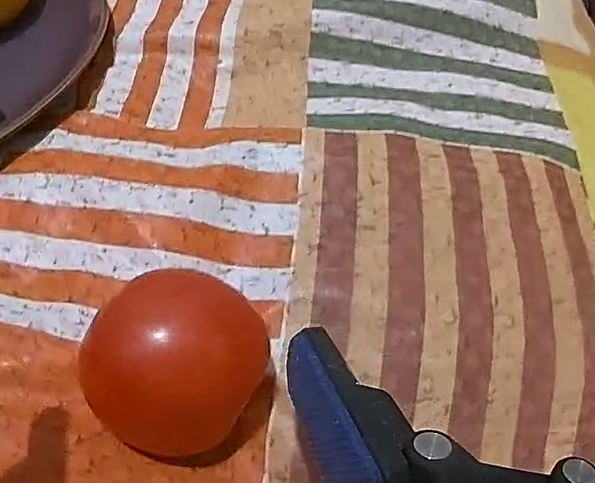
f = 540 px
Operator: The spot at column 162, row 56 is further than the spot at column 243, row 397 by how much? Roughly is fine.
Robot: The spot at column 162, row 56 is 10 centimetres farther back.
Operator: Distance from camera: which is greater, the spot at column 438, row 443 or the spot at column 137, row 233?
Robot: The spot at column 137, row 233, I'd say.
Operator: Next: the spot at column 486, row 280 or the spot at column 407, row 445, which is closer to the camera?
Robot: It looks like the spot at column 407, row 445 is nearer.
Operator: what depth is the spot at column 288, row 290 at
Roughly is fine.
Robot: About 17 centimetres from the camera.
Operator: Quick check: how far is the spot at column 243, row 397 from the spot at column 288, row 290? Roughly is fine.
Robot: About 5 centimetres.
